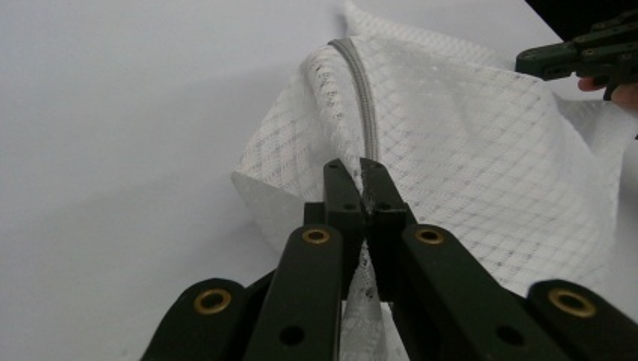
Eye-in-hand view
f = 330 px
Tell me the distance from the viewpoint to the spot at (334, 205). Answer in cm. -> 8.5
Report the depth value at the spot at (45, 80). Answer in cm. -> 15.9
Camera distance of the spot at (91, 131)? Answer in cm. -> 15.6
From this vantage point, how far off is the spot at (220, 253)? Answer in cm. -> 15.4
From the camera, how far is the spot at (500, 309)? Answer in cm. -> 5.4
